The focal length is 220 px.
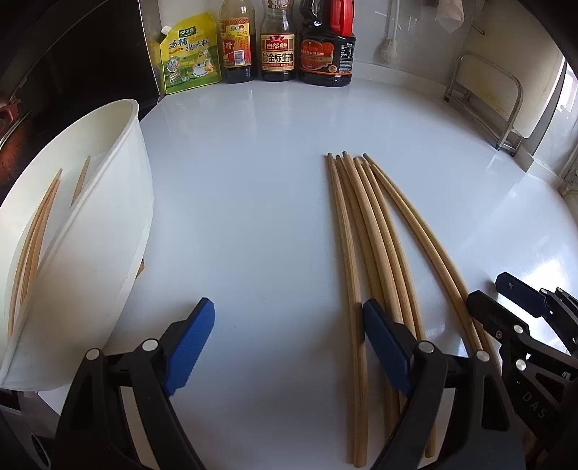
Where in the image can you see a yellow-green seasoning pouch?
(190, 54)

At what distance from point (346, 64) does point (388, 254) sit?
13.71 inches

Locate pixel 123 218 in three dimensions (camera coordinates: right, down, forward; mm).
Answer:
(-89, -13, 95)

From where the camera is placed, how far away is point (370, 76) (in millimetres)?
359

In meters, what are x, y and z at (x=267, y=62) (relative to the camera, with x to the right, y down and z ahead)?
(-0.037, -0.320, 0.295)

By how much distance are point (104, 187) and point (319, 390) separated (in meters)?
0.145

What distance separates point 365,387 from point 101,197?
0.160 m

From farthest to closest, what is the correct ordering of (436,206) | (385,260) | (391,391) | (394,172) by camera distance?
(394,172)
(436,206)
(385,260)
(391,391)

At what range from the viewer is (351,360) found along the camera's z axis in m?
0.104

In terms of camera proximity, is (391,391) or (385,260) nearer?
(391,391)

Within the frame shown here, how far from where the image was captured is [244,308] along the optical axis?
121mm

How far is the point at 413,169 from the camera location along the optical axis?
0.624 feet

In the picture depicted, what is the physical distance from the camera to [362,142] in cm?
21.1

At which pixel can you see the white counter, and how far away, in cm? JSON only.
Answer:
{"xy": [246, 188], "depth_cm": 17.1}

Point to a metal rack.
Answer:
[484, 98]

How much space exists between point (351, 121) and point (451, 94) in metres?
0.406

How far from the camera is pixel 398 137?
0.224 metres

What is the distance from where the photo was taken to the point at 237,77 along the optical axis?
0.320 m

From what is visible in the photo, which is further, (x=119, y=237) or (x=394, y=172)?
(x=394, y=172)

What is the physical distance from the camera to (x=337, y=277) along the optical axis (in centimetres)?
13.1

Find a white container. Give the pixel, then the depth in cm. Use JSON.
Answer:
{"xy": [108, 224], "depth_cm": 8.2}
